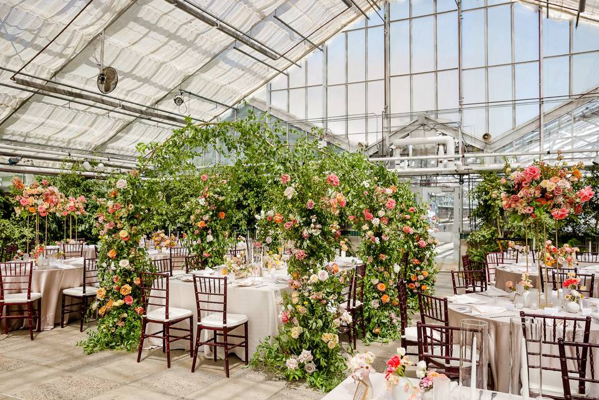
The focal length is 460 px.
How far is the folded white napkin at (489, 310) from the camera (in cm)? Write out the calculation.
Endpoints: (471, 310), (507, 310)
Real size ≈ 29.8 cm
Apparent size = 507 - 471 = 36 px
Depth = focal length * real size / apparent size = 460 * 29.8 / 36 = 380.8 cm
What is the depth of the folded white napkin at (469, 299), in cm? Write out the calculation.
Endpoints: (447, 301), (486, 300)
Real size ≈ 35.3 cm
Apparent size = sqrt((486 - 447)^2 + (301 - 300)^2) = 39 px
Depth = focal length * real size / apparent size = 460 * 35.3 / 39 = 416.4 cm
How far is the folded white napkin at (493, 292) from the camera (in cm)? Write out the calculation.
Endpoints: (482, 293), (508, 294)
Real size ≈ 25.3 cm
Apparent size = sqrt((508 - 482)^2 + (294 - 293)^2) = 26 px
Depth = focal length * real size / apparent size = 460 * 25.3 / 26 = 447.6 cm
